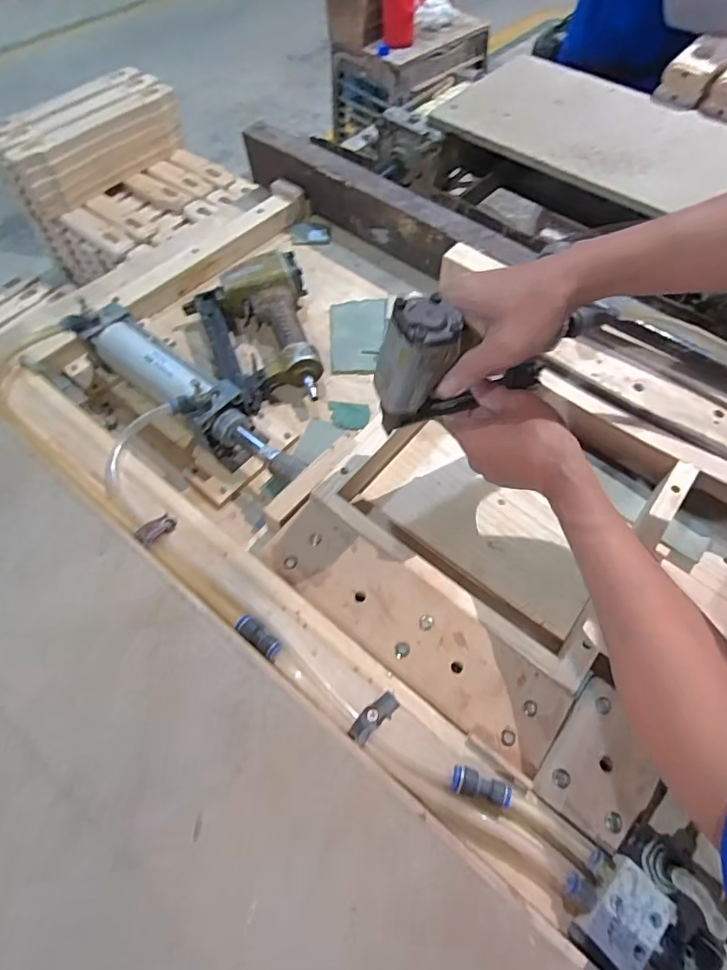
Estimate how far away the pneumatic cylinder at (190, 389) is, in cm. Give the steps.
Opposite edges: (81, 309), (293, 479)
Actual size ~ 30.4 cm
Size in the image = sqrt((293 - 81)**2 + (479 - 309)**2) = 272 px
Focal length ~ 500 px
Distance from the camera = focal length * actual size / size in the image = 500 * 30.4 / 272 = 55.9 cm
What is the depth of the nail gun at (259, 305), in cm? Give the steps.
Opposite edges: (278, 250), (312, 400)
Actual size ~ 19.5 cm
Size in the image = sqrt((312 - 278)**2 + (400 - 250)**2) = 154 px
Distance from the camera = focal length * actual size / size in the image = 500 * 19.5 / 154 = 63.3 cm
